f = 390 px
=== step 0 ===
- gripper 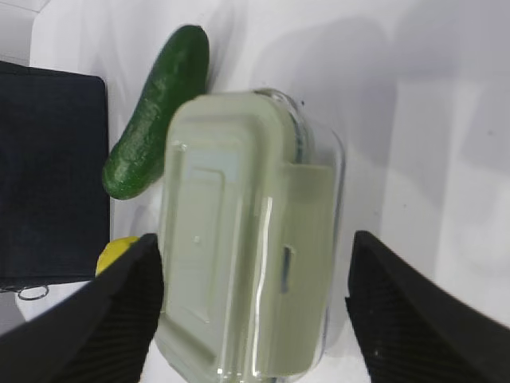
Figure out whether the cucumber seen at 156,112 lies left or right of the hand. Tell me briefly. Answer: My answer: left.
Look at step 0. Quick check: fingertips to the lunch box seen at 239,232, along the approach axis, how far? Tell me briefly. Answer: Something like 42 mm.
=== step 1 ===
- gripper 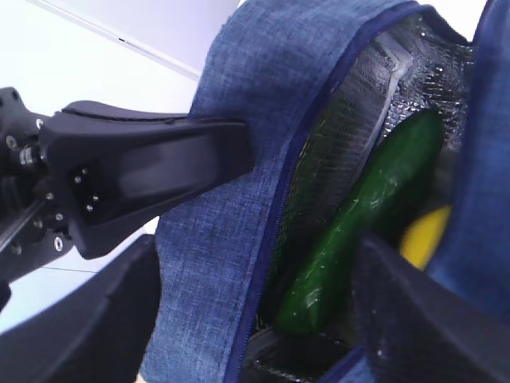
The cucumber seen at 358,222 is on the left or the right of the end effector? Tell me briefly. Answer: I'm going with right.
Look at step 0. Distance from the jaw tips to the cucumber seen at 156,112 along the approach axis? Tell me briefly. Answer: 181 mm.
